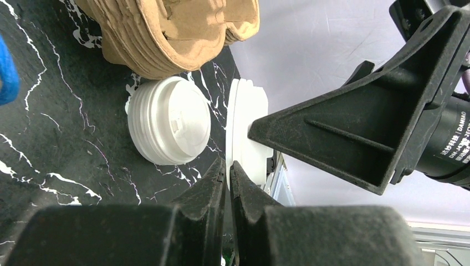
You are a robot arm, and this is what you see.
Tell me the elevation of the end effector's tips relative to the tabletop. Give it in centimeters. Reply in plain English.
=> I'd estimate 11.2 cm.
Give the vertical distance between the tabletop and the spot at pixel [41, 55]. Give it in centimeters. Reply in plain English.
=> Its height is 0.0 cm.
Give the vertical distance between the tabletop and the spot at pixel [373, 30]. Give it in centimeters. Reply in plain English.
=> Its height is 22.0 cm.
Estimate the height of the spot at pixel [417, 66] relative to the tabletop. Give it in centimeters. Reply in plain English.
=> Its height is 21.7 cm.
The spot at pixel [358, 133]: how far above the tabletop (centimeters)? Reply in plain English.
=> It's 18.6 cm up.
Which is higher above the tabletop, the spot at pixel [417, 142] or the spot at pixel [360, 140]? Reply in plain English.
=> It's the spot at pixel [417, 142].
